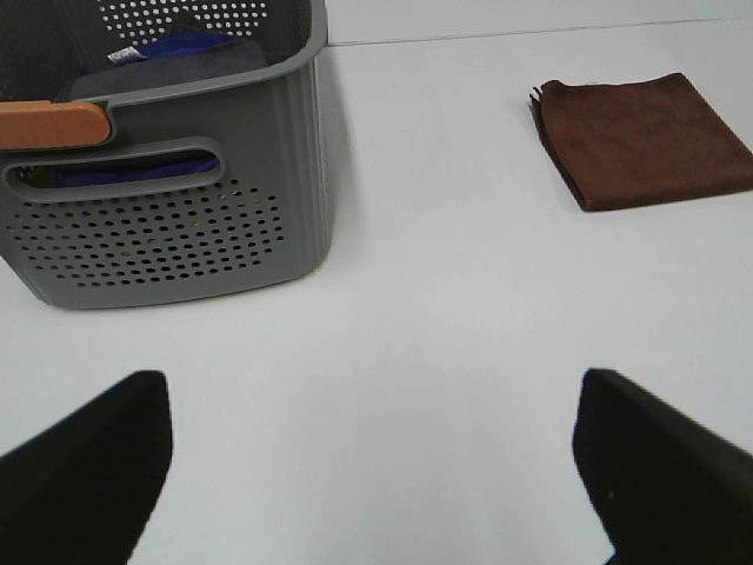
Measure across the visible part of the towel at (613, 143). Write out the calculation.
Real size ~ 16.8 cm
Edge pixels: (545, 147), (738, 136)
Apparent size = sqrt((738 - 545)**2 + (147 - 136)**2) = 193 px
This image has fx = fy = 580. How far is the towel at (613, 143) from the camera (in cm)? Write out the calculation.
Distance from the camera = focal length * real size / apparent size = 580 * 16.8 / 193 = 50.5 cm
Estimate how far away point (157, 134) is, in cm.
30.8
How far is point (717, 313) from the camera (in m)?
0.417
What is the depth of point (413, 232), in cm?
47.3
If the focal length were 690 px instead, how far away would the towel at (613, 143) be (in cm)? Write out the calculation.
Distance from the camera = focal length * real size / apparent size = 690 * 16.8 / 193 = 60.1 cm
